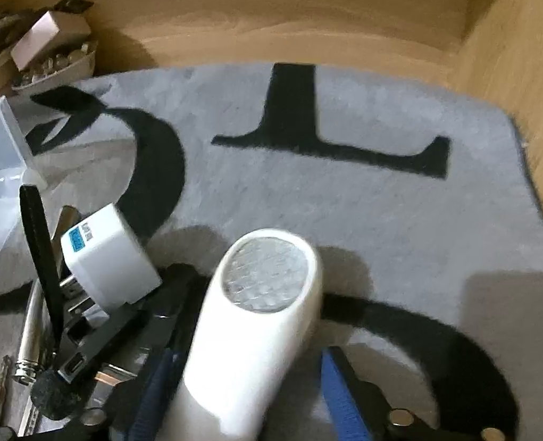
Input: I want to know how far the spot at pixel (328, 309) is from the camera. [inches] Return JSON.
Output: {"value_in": 5.5}
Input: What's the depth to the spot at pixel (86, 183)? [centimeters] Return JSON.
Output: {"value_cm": 19.8}
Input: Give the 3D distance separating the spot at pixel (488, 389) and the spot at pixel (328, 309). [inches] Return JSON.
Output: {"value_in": 3.4}
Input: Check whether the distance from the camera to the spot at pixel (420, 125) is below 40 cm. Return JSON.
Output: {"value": true}
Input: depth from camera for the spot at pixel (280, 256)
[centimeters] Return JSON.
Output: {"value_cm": 11.8}
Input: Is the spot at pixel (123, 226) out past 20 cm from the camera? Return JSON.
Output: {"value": false}
